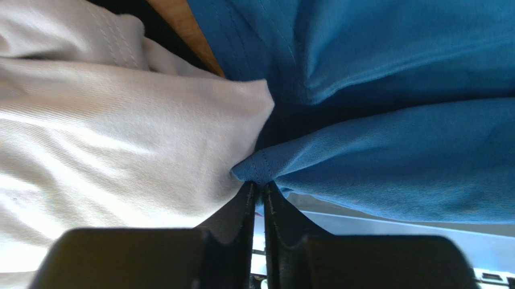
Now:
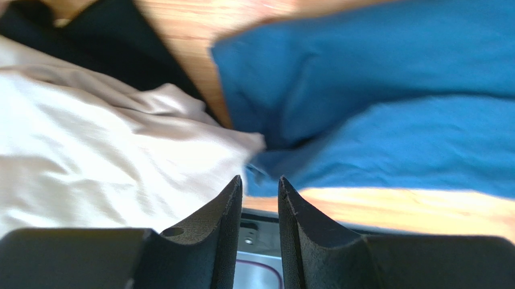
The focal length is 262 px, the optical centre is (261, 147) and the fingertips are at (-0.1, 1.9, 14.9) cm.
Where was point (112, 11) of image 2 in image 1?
out of view
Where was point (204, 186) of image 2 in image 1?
[169, 183]
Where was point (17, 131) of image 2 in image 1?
out of view
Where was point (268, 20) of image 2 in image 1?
out of view
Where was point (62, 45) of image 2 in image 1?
out of view
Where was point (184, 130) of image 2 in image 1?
[91, 90]
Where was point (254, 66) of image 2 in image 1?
out of view
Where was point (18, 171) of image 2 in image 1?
out of view
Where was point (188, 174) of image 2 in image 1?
[133, 167]
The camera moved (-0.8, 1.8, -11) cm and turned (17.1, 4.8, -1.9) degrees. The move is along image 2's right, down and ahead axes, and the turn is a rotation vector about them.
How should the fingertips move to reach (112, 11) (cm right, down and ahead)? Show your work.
In image 1: out of view, so can't triangulate
Depth ≈ 18.8 cm
Right of the camera ≈ -10.8 cm
Down from the camera ≈ -9.9 cm
Offset = (right, down, depth) - fingertips = (-10.8, -9.9, 18.8) - (-0.1, 1.9, 14.9) = (-10.7, -11.8, 3.9) cm
If I closed now, would that point be between the fingertips? no
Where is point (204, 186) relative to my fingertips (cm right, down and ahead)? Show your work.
In image 1: (169, 183)
Lens distortion: small
Without the rotation = (169, 183) rotated by (-17.1, -4.8, 1.9) degrees = (131, 268)
Shift in y = 268 - 186 = 82 px
Pixels from centre = 268 - 147 = 121 px
Depth = (focal length × move down - pixels from centre × move ahead) / shift = (262 × 1.8 - 121 × (-11)) / 82 = (471.6 - (-1331)) / 82 = 1802.6 / 82 = 22.0 cm
Right of the camera = (x - centre x) × depth / focal length = (204 - 261) × 22.0 / 262 = -4.8 cm
Down from the camera = (y - centre y) × depth / focal length = (186 - 147) × 22.0 / 262 = 3.3 cm
Offset = (right, down, depth) - fingertips = (-4.8, 3.3, 22.0) - (-0.1, 1.9, 14.9) = (-4.7, 1.4, 7.1) cm
If I closed now, would that point be between the fingertips? no
